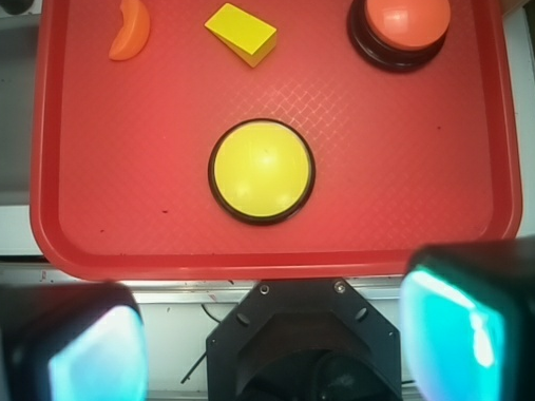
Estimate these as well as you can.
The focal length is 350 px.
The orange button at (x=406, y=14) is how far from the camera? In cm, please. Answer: Maybe 26.7 cm.
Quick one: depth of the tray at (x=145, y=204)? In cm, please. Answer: It's 29.0 cm away.
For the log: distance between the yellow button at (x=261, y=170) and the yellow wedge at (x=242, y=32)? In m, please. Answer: That's roughly 0.117 m.
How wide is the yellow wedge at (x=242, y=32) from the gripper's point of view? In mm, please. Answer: Around 33 mm across.
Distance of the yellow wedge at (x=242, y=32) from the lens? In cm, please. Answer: Around 28.1 cm.
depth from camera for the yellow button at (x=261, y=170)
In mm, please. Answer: I'd estimate 257 mm.
